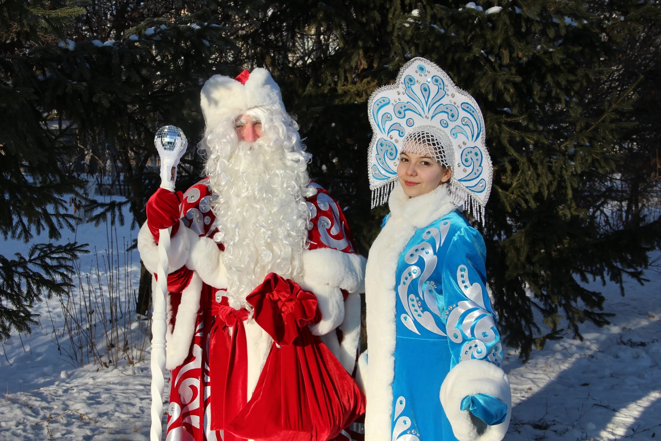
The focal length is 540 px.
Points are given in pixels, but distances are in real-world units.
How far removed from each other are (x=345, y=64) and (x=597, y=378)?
390 centimetres

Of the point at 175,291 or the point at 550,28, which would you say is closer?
the point at 175,291

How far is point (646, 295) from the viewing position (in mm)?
8305

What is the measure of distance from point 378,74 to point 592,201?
3.62 meters

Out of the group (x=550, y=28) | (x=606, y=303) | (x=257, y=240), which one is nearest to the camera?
(x=257, y=240)

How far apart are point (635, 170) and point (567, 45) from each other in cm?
317

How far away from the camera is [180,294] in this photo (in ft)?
9.55

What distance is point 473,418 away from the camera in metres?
1.86

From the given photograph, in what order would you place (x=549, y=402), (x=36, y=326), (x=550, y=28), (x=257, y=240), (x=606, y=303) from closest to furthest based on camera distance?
(x=257, y=240) → (x=550, y=28) → (x=549, y=402) → (x=36, y=326) → (x=606, y=303)

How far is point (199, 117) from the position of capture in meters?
3.72

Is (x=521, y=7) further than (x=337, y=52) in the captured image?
No

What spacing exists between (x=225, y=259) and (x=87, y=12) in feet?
12.5

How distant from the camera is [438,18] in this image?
416 centimetres

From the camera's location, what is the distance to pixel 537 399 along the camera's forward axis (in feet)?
16.0

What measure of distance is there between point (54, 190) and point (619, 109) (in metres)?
3.95

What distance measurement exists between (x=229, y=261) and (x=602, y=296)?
3.30 meters

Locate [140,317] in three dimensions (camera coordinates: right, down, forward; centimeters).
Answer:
(-219, 112, 621)

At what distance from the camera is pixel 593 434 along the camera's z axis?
4090 mm

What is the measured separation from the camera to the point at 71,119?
3.62 metres

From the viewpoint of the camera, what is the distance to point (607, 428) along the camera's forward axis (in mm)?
4172

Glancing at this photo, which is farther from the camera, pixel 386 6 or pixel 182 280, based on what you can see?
pixel 386 6

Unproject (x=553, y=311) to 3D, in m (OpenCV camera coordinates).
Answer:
(1.98, 0.81, 4.75)

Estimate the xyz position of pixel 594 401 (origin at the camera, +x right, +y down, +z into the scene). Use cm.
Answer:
(231, 159, 472)
